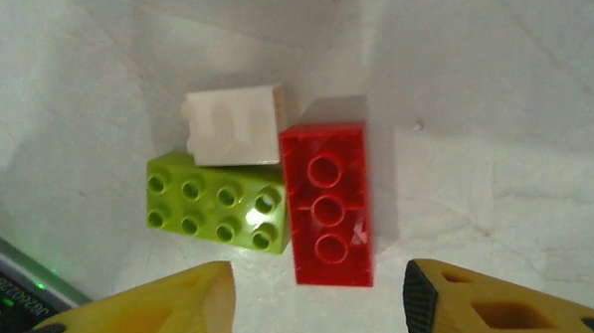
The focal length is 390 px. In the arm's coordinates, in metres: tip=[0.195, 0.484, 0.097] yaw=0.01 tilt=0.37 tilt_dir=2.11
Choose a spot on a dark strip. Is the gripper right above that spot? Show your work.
Dark strip: at (18, 290)
Where the gripper would land: (348, 203)
Error right in the picture ≈ -0.188 m
Error up in the picture ≈ -0.068 m
Picture right, in the arm's axes = (cos(yaw), sin(yaw)) = (cos(0.01), sin(0.01)) = (1.000, 0.010)
Picture up, in the arm's axes = (-sin(yaw), cos(yaw)) = (-0.010, 1.000)
Move = error right * picture right + error up * picture up = -0.188 * (1.000, 0.010) + (-0.068) * (-0.010, 1.000) = (-0.187, -0.070) m
New position = tip + move = (0.195, 0.484) + (-0.187, -0.070) = (0.008, 0.414) m
Length of the move = sqrt((-0.187)^2 + (-0.070)^2) = 0.200 m
Lined up (within 0.02 m)? 0.200 >= 0.02, so no
